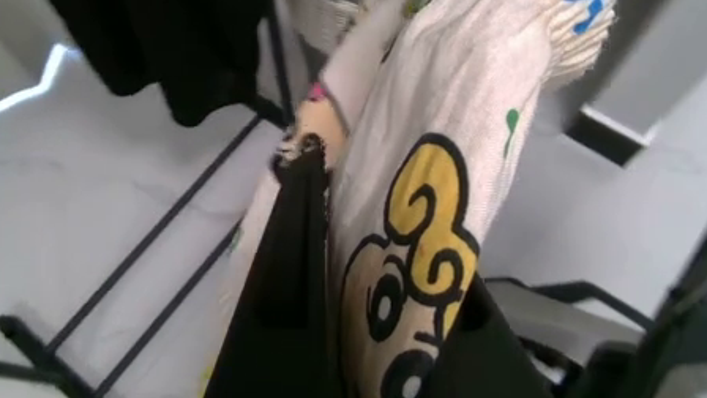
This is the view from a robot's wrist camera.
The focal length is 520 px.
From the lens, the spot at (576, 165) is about 118.4 cm away.
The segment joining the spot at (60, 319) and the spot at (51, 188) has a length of 31.4 cm.
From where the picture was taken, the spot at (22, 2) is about 112.8 cm away.
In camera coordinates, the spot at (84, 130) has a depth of 120.1 cm.
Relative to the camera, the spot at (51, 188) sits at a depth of 113.5 cm.
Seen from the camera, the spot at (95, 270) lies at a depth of 106.3 cm.
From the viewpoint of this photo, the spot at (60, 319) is 101.7 cm away.
